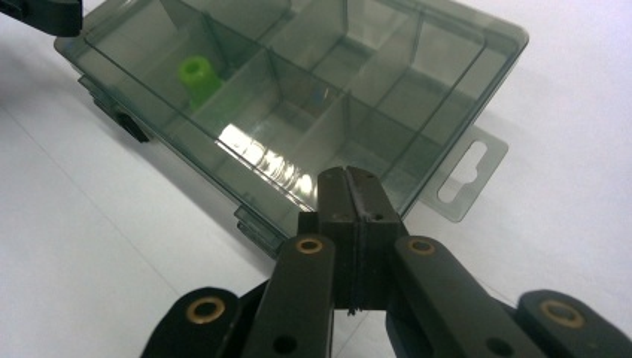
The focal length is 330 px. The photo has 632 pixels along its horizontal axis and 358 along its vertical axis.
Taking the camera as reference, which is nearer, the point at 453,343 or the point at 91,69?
the point at 453,343

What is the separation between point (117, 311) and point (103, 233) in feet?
0.142

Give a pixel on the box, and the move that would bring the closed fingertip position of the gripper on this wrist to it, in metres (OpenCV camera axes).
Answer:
(298,82), offset (-0.017, -0.055, 0.051)

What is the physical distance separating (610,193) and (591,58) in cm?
8.5

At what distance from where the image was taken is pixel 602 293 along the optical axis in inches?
5.41

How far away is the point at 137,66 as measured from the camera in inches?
6.42

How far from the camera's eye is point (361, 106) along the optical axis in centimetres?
14.1

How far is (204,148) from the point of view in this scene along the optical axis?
0.133 m

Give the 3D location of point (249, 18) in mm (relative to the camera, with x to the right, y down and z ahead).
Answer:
(-41, -100, 202)

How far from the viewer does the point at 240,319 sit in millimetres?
55

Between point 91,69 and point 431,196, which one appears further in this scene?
point 91,69

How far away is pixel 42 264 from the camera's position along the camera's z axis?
0.171m

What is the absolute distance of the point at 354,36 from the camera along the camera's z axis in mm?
210

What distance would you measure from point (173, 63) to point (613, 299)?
0.780 feet

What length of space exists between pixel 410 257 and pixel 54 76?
0.908ft

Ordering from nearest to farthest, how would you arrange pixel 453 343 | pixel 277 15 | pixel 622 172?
pixel 453 343
pixel 622 172
pixel 277 15

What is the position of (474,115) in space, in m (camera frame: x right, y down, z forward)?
(0.065, -0.026, 0.132)

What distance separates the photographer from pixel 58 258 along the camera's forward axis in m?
0.171
